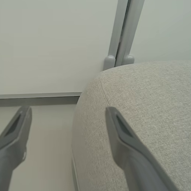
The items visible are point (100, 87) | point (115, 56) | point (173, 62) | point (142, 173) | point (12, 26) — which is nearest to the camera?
point (142, 173)

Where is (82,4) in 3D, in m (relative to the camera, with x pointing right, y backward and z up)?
(-0.038, -0.545, 0.267)

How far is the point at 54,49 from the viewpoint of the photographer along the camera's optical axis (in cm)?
60.3

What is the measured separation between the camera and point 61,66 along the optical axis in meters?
0.649

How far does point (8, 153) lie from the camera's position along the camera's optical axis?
73 millimetres

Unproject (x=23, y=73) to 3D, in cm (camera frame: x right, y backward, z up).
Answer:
(-25.5, -62.5, 7.9)

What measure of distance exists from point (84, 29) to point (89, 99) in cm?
31.5

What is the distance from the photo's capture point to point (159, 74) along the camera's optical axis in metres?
0.357

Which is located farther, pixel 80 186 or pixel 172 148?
pixel 80 186

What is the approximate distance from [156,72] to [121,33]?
0.327 m

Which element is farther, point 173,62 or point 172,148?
point 173,62

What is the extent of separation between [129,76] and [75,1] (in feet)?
1.047

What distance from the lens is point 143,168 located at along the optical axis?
0.241 feet

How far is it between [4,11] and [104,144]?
469mm

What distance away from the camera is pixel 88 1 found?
54.4 cm

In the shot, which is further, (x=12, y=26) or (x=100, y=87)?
(x=12, y=26)

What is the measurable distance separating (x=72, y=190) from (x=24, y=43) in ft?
1.527

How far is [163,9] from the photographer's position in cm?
61.7

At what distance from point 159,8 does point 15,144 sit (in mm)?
652

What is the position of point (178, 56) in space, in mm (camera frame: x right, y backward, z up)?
(302, -743, 144)

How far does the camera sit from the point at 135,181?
72 mm

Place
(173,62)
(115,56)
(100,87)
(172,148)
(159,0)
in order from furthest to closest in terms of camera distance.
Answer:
(115,56)
(159,0)
(173,62)
(100,87)
(172,148)

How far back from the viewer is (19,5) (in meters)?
0.496
